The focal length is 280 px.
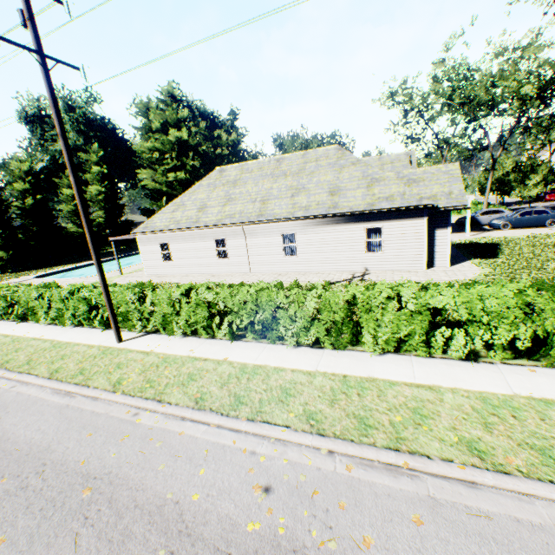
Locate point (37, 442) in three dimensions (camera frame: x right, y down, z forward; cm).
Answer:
(-500, 345, 579)

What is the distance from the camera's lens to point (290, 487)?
14.0 ft

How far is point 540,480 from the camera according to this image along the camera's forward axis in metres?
3.85

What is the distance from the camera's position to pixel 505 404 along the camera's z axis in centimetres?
523

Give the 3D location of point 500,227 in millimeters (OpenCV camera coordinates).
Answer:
(19174, -4282, 23828)

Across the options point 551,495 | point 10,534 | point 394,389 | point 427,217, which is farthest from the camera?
point 427,217

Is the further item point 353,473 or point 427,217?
point 427,217

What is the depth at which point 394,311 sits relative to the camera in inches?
275

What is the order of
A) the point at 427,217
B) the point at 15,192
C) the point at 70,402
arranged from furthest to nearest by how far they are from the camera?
the point at 15,192 > the point at 427,217 > the point at 70,402

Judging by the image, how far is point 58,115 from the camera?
8156 mm

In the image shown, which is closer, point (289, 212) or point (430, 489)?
point (430, 489)

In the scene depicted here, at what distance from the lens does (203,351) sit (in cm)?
862

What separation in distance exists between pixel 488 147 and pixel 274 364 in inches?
1399

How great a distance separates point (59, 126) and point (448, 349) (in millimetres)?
12768

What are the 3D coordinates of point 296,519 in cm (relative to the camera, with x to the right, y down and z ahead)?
(26, 334, 382)

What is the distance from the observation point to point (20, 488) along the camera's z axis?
478 cm

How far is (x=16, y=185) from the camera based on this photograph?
3409cm

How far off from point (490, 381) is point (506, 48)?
1740 inches

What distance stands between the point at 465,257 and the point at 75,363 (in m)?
19.5

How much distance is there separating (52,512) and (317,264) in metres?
14.8

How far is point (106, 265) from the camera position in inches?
1422

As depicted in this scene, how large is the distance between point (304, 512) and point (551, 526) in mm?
3045

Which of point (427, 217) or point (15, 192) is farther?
point (15, 192)
